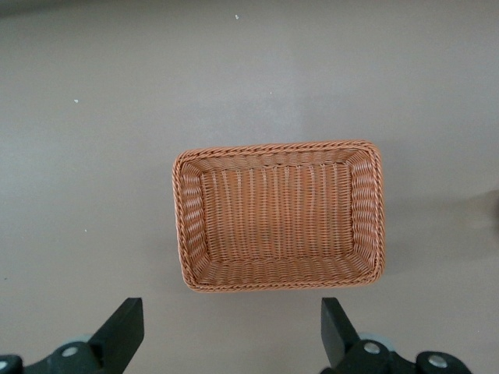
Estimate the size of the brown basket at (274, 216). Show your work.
True size ≈ 33.3 cm
Edge pixels: (176, 221), (383, 211)
Apparent size = sqrt((383 - 176)^2 + (221 - 211)^2) = 207 px
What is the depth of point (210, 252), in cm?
56.2
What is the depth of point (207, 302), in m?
0.577
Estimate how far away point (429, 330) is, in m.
0.566
